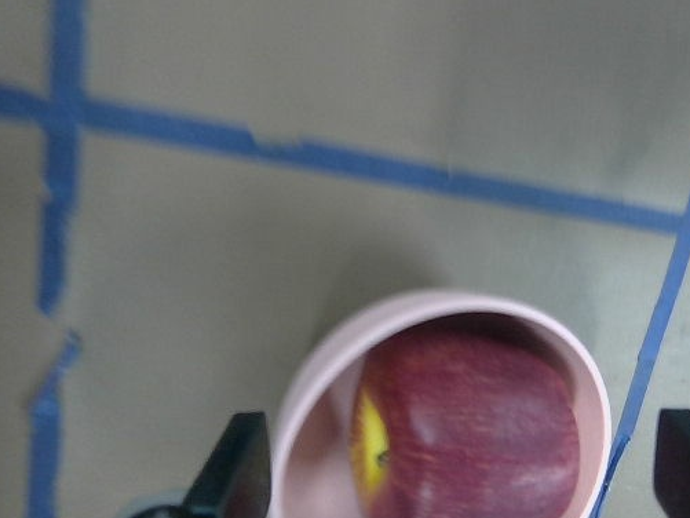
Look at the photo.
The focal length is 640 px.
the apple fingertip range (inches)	1.7
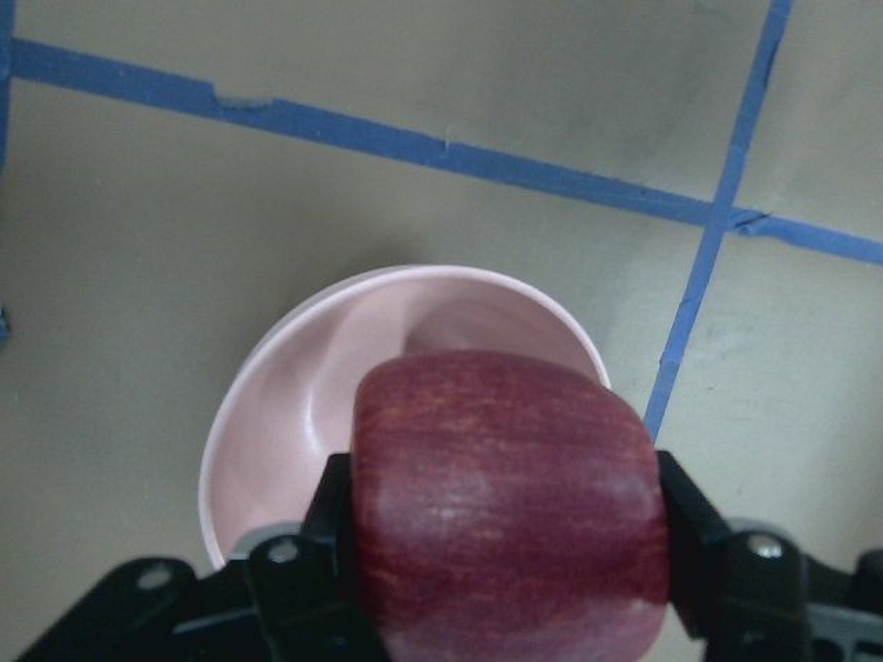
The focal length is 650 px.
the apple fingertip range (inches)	1.7
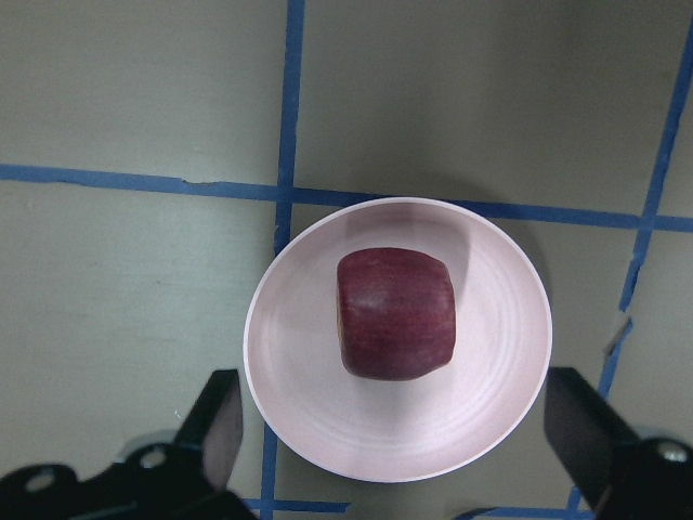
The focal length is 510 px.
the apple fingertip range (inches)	4.2
